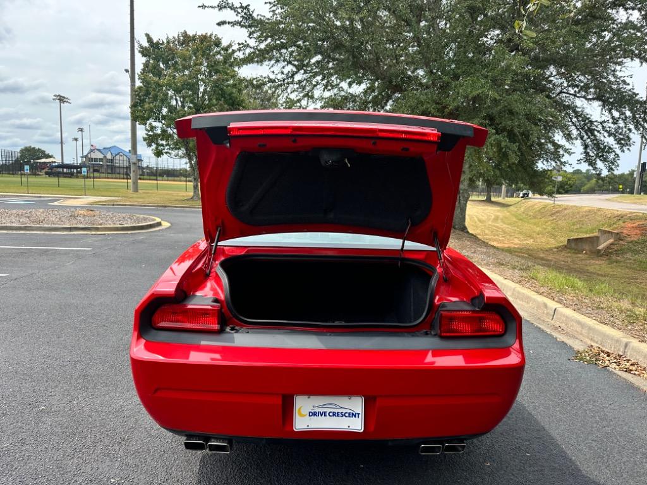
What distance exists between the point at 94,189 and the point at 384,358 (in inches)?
1404

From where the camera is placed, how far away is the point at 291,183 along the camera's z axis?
2531mm

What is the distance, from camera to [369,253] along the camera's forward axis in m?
2.75

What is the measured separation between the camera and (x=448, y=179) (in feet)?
7.79

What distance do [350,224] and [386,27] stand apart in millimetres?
11026

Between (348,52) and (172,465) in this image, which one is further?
(348,52)

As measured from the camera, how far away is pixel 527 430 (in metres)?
2.77

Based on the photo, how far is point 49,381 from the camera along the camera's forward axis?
3182 mm

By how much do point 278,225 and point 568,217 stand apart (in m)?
31.2

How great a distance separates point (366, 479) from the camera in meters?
2.24

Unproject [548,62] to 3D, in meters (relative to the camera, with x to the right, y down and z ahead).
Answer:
(5.86, -4.68, 12.06)

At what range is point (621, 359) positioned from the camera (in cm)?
395

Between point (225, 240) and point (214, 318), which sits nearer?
point (214, 318)

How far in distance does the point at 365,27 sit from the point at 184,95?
13206 millimetres

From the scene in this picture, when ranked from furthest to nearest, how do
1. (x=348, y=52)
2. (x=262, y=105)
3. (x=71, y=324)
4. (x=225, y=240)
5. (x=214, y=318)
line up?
(x=262, y=105) > (x=348, y=52) > (x=71, y=324) > (x=225, y=240) > (x=214, y=318)

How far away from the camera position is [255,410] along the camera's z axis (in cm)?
188

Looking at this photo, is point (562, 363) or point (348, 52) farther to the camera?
point (348, 52)

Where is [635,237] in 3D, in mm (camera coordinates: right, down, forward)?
(10240, -176, 15227)

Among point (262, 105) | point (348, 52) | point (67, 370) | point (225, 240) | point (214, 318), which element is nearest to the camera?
point (214, 318)

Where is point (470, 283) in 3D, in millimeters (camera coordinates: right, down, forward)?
(746, 207, 2355)

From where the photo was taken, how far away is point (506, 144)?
10.4m

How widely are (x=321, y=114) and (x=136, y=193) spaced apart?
29.7 meters

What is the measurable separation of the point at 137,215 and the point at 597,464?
579 inches
